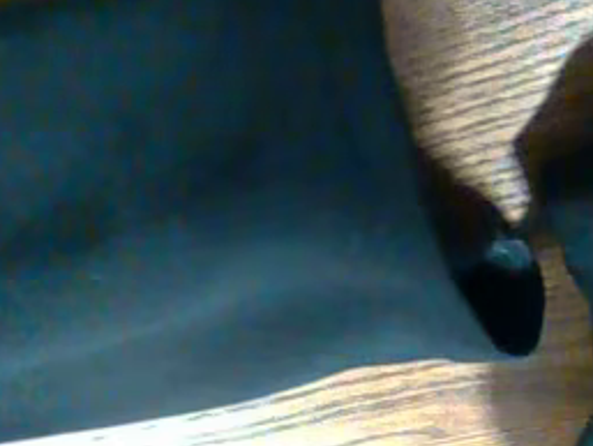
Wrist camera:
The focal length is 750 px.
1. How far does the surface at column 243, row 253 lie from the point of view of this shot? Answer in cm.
13.0 centimeters
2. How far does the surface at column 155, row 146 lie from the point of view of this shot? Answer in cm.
13.0 centimeters
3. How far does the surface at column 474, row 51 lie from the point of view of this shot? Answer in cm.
12.2 centimeters
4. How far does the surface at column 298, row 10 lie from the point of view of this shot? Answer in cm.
12.0 centimeters
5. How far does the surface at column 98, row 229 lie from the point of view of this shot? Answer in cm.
13.5 centimeters
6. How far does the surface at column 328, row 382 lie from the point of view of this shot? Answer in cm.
16.6 centimeters
